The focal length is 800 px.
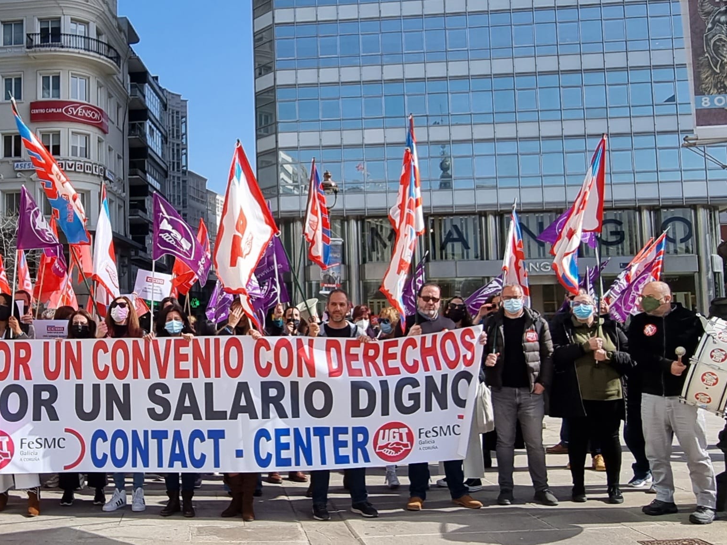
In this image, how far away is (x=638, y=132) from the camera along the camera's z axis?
38916 millimetres

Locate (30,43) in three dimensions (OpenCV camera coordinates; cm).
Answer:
(-1961, -1348, 4690)

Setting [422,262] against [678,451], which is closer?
[678,451]

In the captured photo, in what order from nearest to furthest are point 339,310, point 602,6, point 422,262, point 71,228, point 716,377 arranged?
1. point 716,377
2. point 339,310
3. point 71,228
4. point 422,262
5. point 602,6

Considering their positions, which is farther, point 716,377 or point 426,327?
point 426,327

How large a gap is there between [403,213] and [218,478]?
3.63 metres

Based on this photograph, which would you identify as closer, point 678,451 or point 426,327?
point 426,327

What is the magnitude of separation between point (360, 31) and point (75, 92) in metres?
19.1

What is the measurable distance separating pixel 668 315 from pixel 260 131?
35.8 metres

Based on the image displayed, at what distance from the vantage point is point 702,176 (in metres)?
39.1

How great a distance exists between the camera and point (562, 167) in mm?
39241

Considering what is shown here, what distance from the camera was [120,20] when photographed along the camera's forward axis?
5725 cm

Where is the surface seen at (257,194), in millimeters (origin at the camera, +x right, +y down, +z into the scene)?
(-958, -708, 7210)

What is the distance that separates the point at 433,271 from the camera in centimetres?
4102

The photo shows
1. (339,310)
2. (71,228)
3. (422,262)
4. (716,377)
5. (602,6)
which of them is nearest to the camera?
(716,377)

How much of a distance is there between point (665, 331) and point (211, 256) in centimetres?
1105

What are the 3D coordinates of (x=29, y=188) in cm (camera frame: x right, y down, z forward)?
(-1954, -490, 4668)

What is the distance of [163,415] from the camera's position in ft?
22.6

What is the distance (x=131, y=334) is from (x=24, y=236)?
3085 millimetres

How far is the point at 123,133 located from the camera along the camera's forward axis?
56.5 metres

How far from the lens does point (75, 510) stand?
22.9ft

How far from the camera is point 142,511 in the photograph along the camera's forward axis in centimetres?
693

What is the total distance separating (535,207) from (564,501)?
1297 inches
